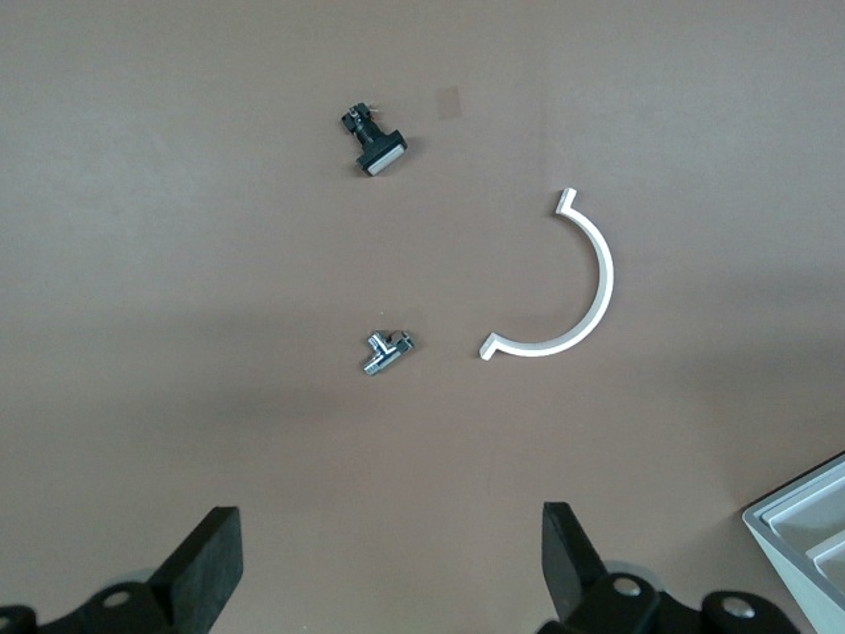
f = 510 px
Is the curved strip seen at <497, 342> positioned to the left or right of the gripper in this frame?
right
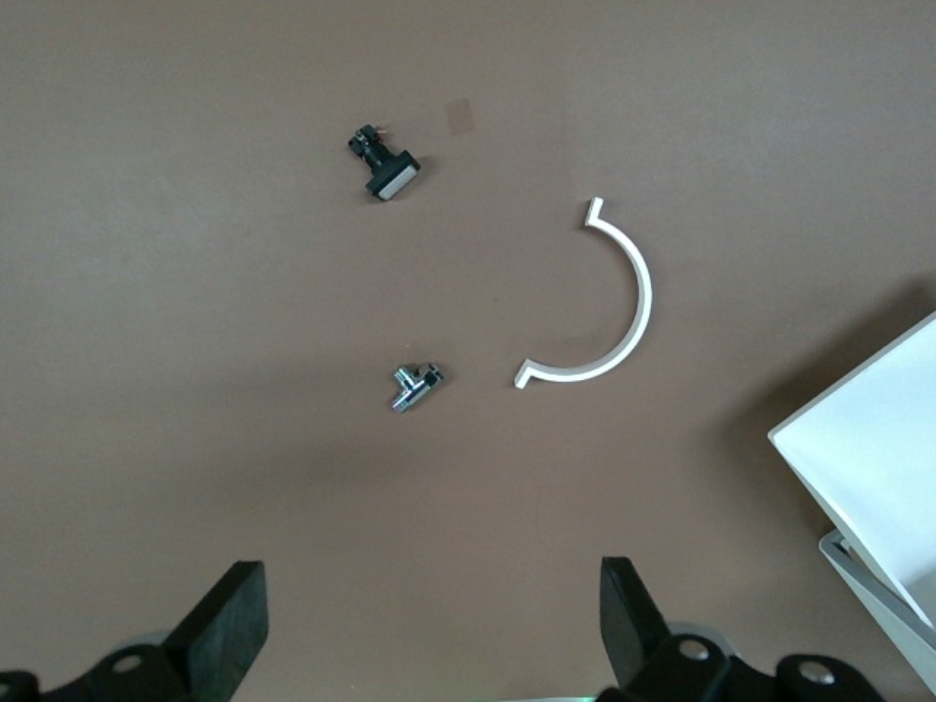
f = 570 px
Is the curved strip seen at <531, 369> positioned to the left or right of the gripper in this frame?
right
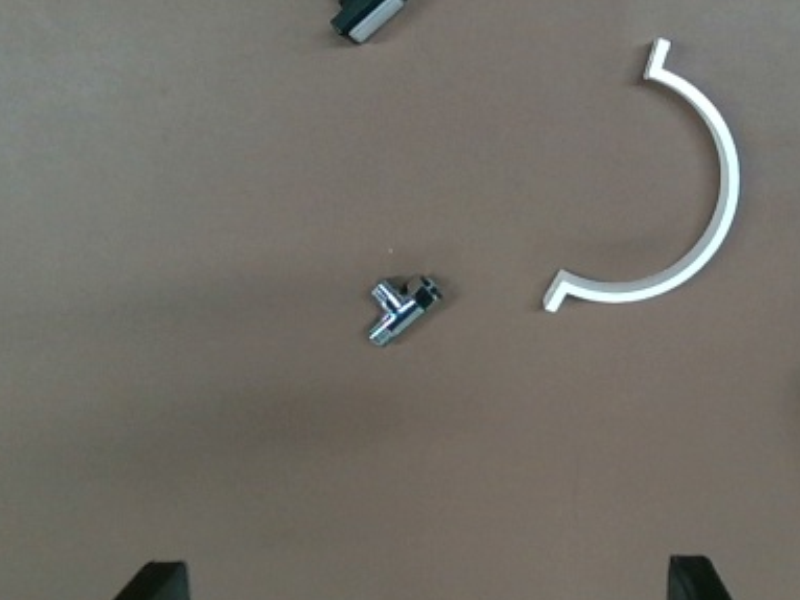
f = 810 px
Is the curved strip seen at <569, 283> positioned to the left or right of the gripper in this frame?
right
